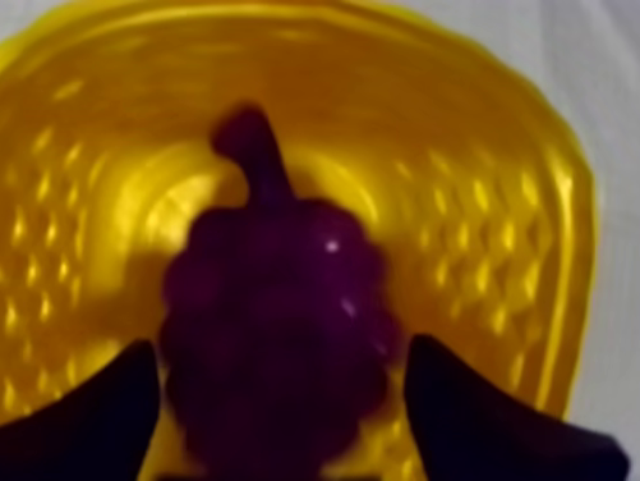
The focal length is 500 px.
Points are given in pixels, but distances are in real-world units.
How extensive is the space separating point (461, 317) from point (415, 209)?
0.047 metres

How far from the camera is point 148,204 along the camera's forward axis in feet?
0.628

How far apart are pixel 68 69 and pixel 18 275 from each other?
6.0cm

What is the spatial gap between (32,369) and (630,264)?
11.61 inches

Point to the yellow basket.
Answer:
[497, 192]

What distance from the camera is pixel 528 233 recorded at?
0.508 ft

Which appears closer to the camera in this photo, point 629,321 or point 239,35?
point 239,35

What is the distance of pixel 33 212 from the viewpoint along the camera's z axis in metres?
0.128

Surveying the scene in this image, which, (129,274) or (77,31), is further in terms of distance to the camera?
(129,274)

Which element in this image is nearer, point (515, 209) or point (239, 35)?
point (239, 35)

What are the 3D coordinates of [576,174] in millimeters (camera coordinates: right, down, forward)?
(77, -20, 135)

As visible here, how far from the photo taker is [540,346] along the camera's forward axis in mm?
148

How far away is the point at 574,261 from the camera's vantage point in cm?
13.8

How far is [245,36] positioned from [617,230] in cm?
22.9

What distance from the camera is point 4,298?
0.117m

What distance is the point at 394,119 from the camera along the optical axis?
6.66 inches

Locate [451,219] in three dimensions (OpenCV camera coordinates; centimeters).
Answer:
(4.9, -0.8, 18.3)

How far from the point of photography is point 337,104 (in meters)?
0.167
